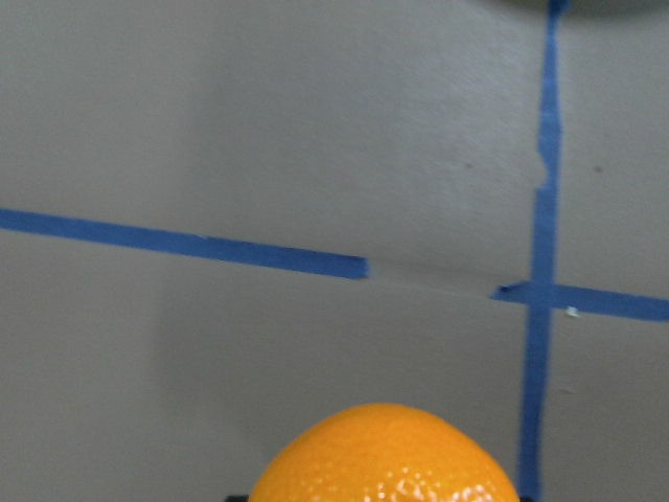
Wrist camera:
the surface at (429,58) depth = 23.4 cm
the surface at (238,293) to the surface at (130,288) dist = 5.2 cm
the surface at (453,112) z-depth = 22.7 cm
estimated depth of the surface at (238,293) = 22.1 cm
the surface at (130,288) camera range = 22.7 cm
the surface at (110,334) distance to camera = 22.4 cm
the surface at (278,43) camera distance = 24.3 cm
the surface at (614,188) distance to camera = 21.3 cm
